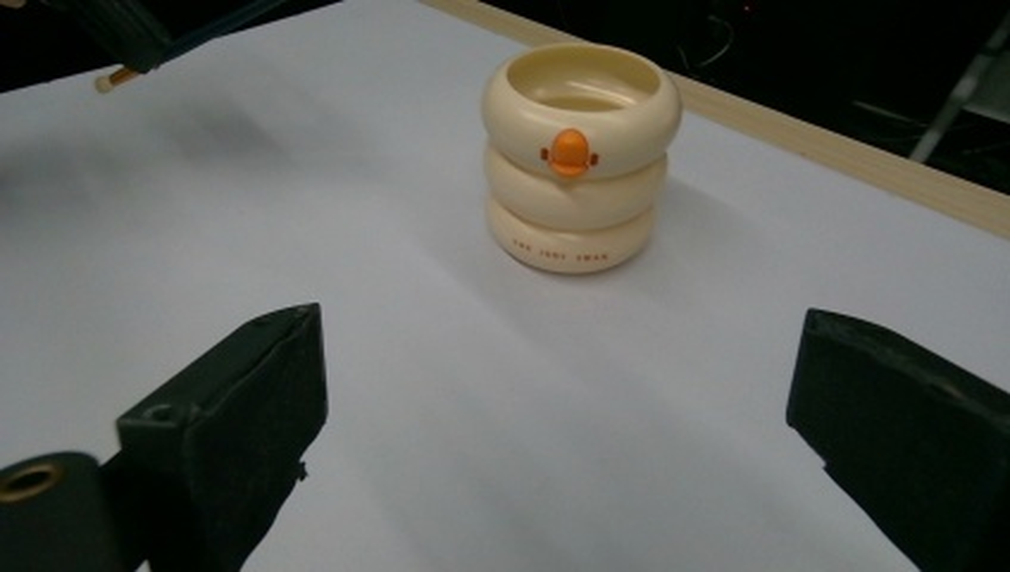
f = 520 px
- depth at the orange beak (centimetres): 23
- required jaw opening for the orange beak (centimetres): 2
